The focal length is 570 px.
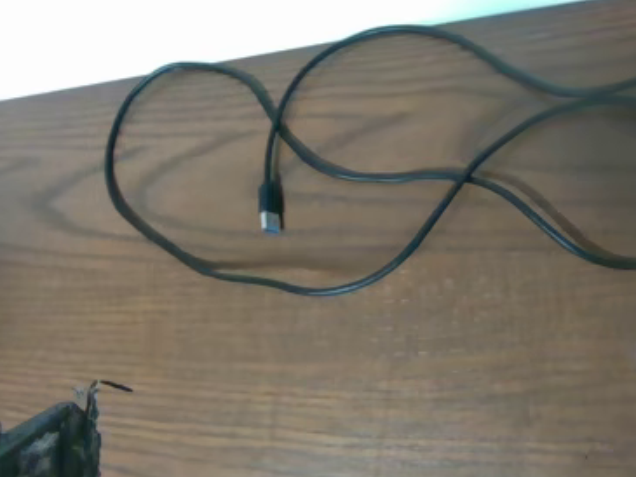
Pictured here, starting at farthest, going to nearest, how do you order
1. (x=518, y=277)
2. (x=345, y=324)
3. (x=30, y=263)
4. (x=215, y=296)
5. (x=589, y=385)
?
1. (x=30, y=263)
2. (x=215, y=296)
3. (x=345, y=324)
4. (x=518, y=277)
5. (x=589, y=385)

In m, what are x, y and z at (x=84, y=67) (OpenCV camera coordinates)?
(-0.182, -0.135, 0.457)

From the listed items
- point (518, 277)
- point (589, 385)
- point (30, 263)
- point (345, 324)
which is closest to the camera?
point (589, 385)

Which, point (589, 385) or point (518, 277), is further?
point (518, 277)

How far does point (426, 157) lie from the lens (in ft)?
1.146

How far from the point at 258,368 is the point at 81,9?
0.876 ft

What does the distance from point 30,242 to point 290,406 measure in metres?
0.255

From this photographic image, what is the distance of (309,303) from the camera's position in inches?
13.72

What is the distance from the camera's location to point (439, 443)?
296 mm

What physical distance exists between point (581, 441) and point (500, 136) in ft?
0.577

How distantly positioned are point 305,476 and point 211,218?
179 millimetres

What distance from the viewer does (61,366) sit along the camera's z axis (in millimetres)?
404

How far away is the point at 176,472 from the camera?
0.347m

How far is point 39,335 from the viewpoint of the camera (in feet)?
1.378

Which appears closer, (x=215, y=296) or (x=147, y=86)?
(x=215, y=296)

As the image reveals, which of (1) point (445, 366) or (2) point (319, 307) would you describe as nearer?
(1) point (445, 366)

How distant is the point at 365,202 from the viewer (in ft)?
1.166

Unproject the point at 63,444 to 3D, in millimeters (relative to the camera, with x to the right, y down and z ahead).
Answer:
(-40, 33, 91)

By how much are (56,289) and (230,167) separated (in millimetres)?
159

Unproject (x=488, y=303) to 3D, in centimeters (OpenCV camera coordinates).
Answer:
(9.5, 3.6, 30.8)

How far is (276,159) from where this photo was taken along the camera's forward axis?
15.37 inches

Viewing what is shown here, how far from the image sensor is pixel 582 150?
0.314 metres

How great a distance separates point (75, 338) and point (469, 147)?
0.978 ft
